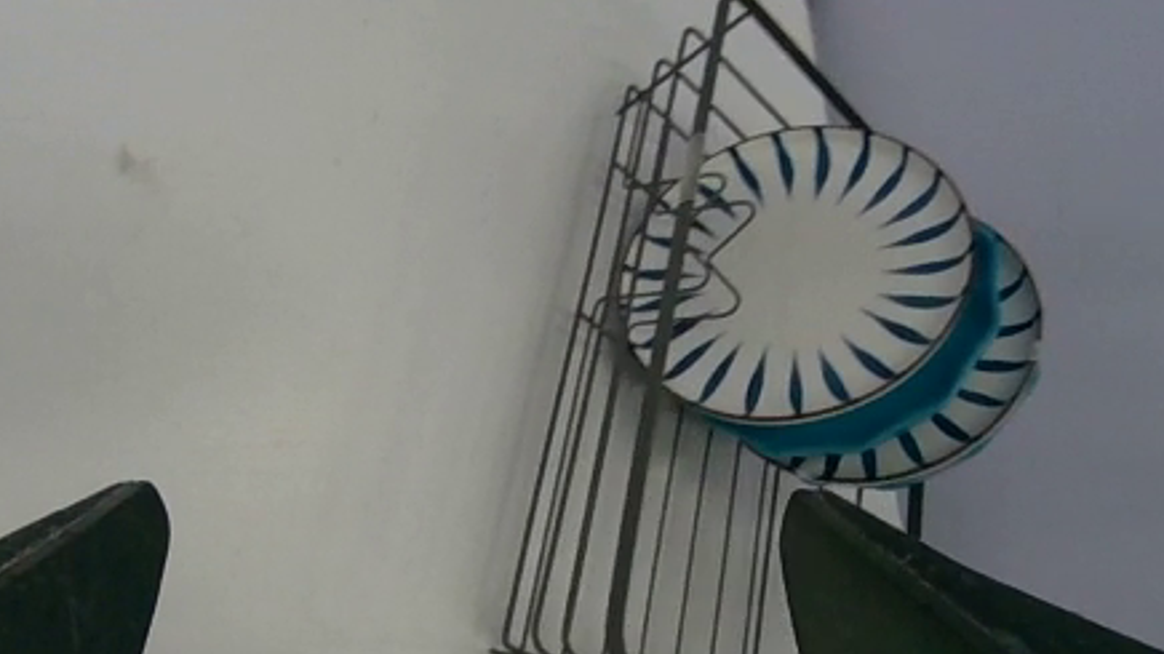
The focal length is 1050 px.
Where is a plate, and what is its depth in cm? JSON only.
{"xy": [828, 257], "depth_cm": 60.2}
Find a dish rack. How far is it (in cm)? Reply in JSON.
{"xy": [644, 585], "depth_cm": 61.7}
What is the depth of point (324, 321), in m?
0.499
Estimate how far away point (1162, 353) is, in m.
0.770
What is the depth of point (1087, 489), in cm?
81.2
